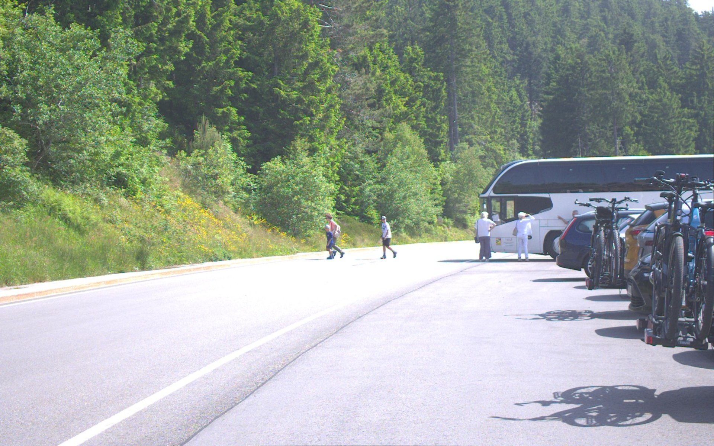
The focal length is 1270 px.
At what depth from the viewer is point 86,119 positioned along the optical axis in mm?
39762

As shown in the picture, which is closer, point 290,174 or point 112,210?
point 112,210

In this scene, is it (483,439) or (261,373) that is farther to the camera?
(261,373)

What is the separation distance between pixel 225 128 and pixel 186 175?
13.6 metres

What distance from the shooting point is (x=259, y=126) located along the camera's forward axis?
2742 inches

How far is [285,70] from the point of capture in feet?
235

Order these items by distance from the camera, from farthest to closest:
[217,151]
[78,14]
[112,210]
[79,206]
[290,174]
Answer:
[290,174], [217,151], [78,14], [112,210], [79,206]

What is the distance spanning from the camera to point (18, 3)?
4342cm

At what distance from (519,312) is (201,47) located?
50768 millimetres

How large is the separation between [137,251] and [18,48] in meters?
7.67

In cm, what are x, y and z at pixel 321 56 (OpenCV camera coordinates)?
(-187, -894, 7088)

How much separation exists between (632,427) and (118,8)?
143 ft

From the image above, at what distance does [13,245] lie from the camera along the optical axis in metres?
31.6

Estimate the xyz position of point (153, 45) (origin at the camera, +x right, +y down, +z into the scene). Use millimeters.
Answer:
(-7992, -6830, 50545)

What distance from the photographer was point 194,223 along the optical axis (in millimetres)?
46109

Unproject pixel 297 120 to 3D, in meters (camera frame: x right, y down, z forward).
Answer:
(-3.12, -5.32, 69.65)

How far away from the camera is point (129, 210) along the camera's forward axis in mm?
43693

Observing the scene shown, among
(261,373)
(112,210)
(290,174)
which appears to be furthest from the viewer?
(290,174)

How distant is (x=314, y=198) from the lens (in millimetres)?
61905

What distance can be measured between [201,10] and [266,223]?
10607mm

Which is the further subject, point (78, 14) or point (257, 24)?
point (257, 24)

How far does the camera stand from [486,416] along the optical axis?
9.10 m

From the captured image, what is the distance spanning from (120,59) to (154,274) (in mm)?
11270
